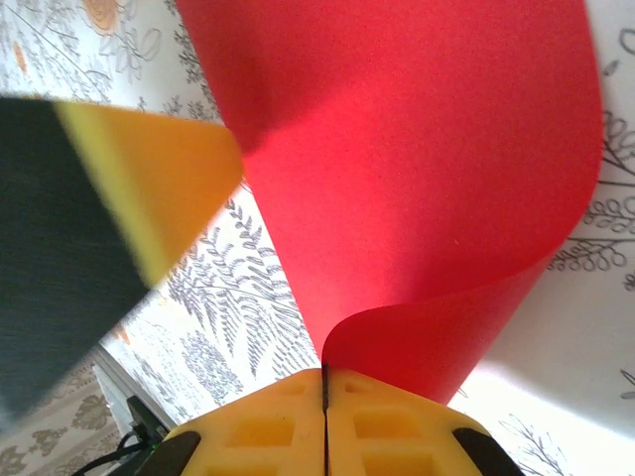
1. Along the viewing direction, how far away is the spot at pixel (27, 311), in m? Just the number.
0.063
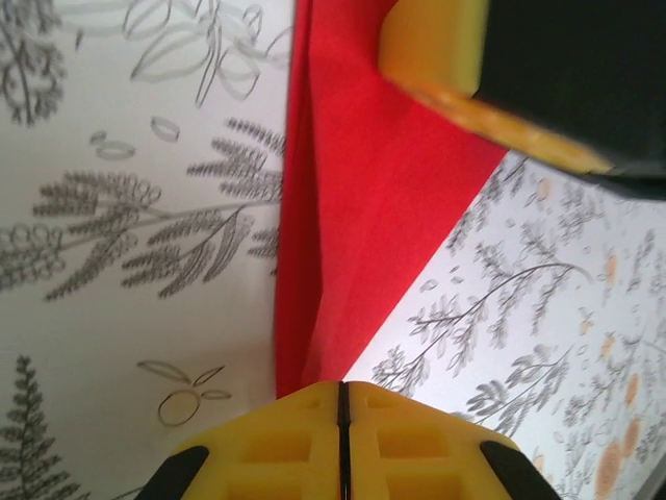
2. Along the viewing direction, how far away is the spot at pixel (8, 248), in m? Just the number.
0.067
